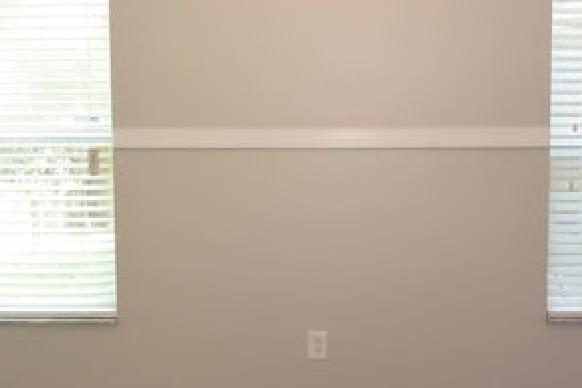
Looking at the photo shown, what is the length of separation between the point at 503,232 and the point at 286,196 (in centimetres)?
90

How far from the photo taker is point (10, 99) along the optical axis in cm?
237

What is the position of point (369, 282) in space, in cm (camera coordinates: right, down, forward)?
(33, 36, 230)

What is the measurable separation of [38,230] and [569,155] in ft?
7.24

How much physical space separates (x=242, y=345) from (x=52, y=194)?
39.5 inches

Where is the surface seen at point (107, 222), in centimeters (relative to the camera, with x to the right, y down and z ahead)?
(-75, 11, 239)

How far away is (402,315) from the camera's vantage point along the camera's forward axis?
7.57ft

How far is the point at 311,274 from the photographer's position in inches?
91.4

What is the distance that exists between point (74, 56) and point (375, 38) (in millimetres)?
1221

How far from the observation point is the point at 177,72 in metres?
2.27

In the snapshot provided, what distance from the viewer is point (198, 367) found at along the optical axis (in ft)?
7.89

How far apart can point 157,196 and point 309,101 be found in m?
0.73

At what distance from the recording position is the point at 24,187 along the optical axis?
2.42m

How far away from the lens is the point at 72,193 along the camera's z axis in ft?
7.87

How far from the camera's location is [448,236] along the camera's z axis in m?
2.26

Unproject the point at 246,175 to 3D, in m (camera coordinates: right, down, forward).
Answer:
(-0.17, -0.08, 2.30)

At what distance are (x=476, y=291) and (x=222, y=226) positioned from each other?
3.51ft

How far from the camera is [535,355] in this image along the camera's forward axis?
228cm
